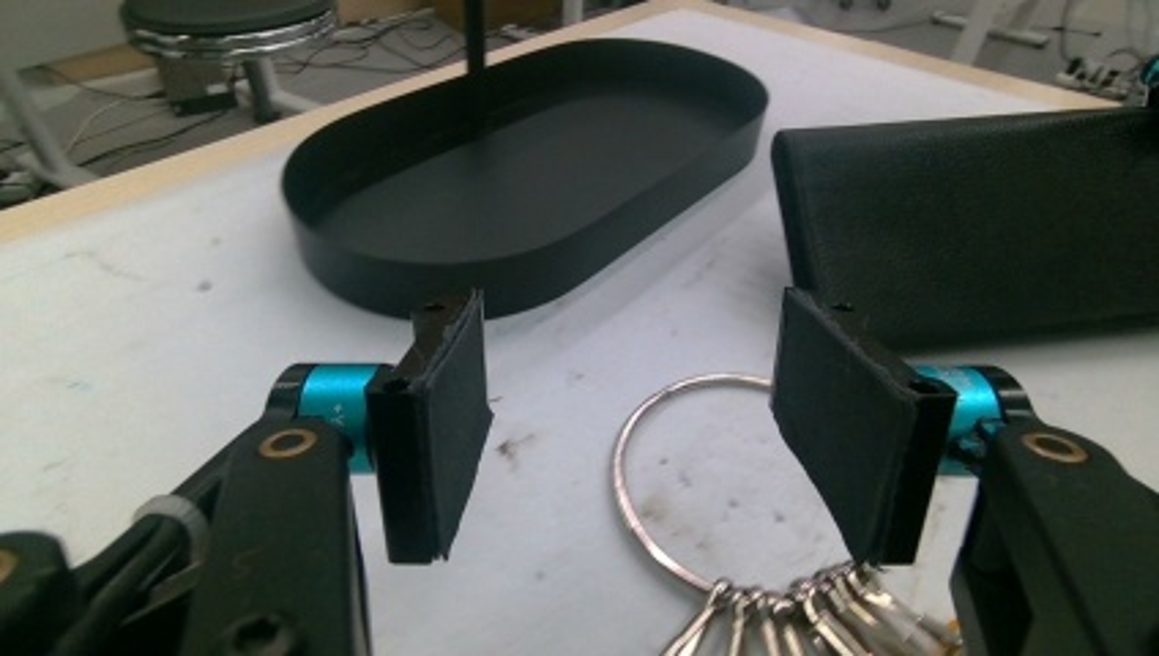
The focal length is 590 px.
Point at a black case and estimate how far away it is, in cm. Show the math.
Position in the image: (971, 225)
Endpoints: (964, 121), (978, 339)
Apparent size = sqrt((978 - 964)**2 + (339 - 121)**2) = 218 px
Actual size ~ 9.1 cm
Distance from the camera = focal length * actual size / apparent size = 590 * 9.1 / 218 = 24.6 cm
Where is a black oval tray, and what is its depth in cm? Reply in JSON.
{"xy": [452, 195], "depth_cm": 30.9}
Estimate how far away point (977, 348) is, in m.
0.239
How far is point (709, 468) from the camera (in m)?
0.192
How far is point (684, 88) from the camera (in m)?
0.409
